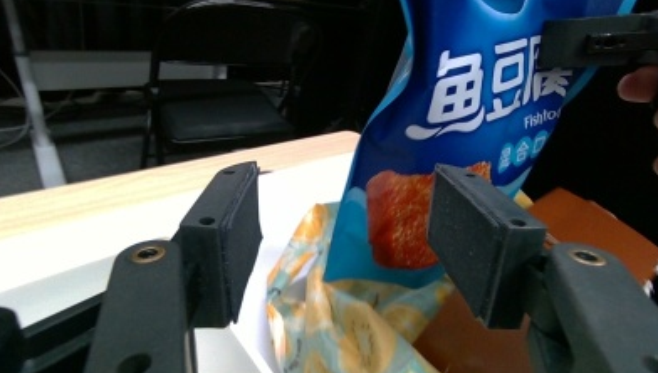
Along the viewing axis, the spot at [36, 120] lies beyond the spot at [76, 274] by 112.8 centimetres.
From the spot at [511, 205] to the spot at [76, 274] it is 23.7 centimetres.
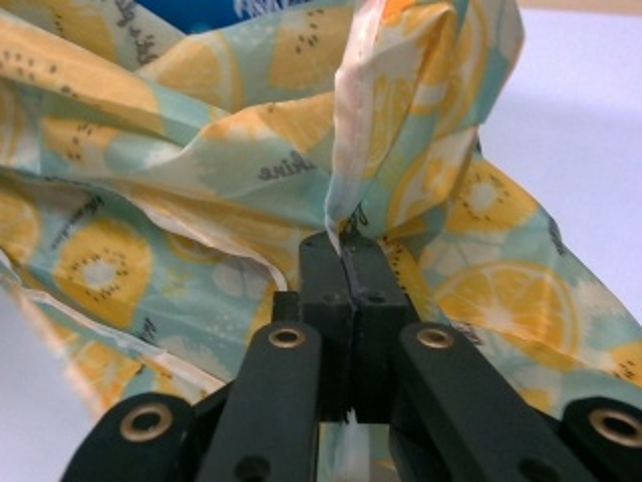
Along the viewing axis, the spot at [133, 209] lies beyond the spot at [177, 223] by 2.6 centimetres.
From the spot at [177, 223] to the spot at [630, 145] it is 25.2 centimetres.
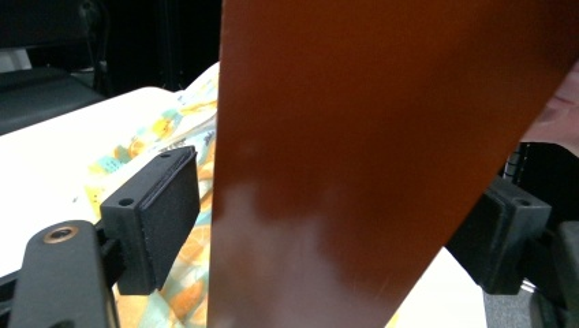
Along the viewing axis, the spot at [100, 90] lies beyond the spot at [537, 209] by 93.1 centimetres.
From the spot at [537, 209] to the spot at [100, 90] it is 119.5 centimetres.
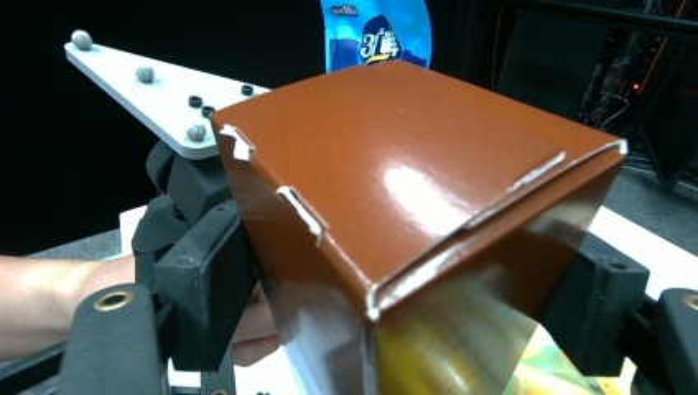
Along the viewing axis, the spot at [614, 196] lies beyond the spot at [71, 73] by 56.4 centimetres.
From the spot at [219, 58] to the spot at [53, 101] it is 45.9 centimetres.
